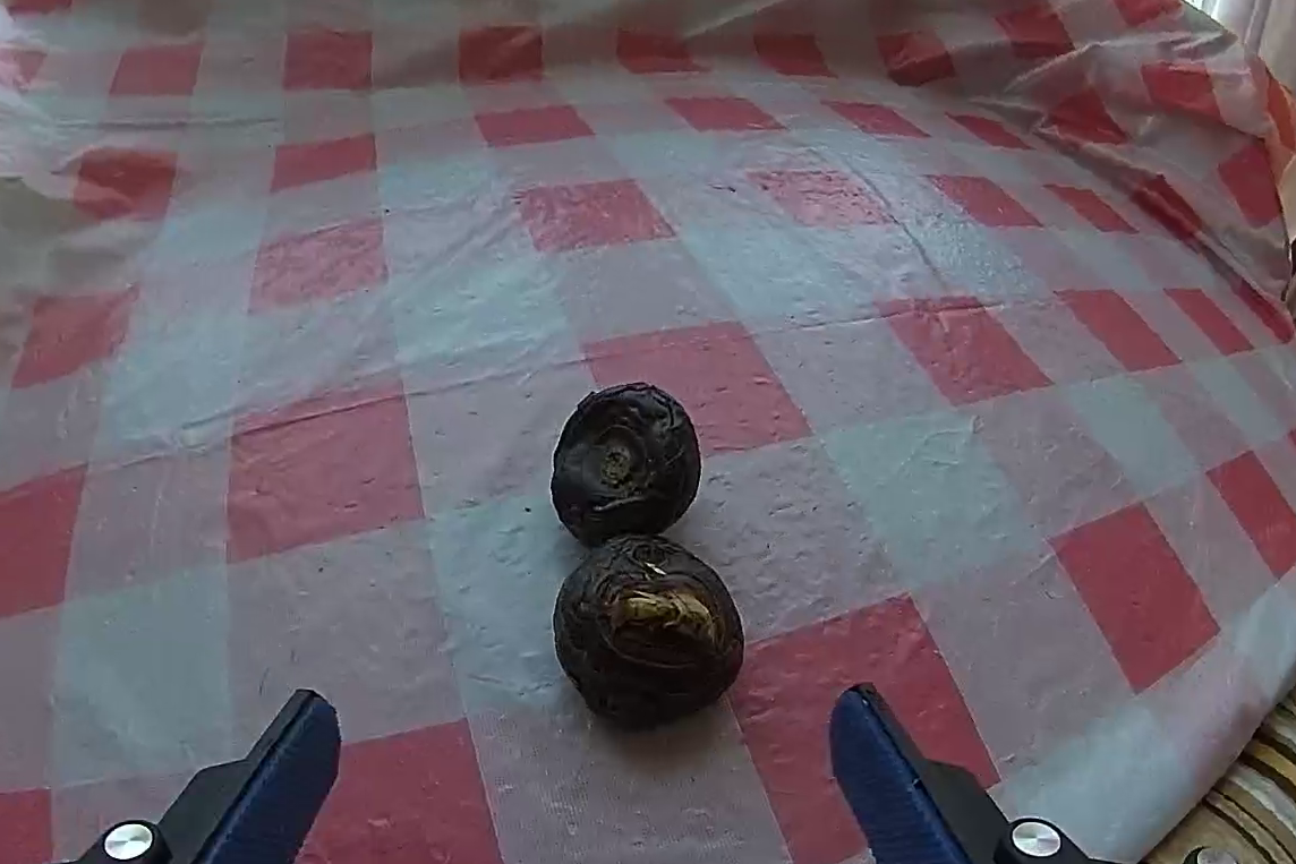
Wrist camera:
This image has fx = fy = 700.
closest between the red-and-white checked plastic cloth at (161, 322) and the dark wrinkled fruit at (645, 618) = dark wrinkled fruit
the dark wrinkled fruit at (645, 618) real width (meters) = 0.038
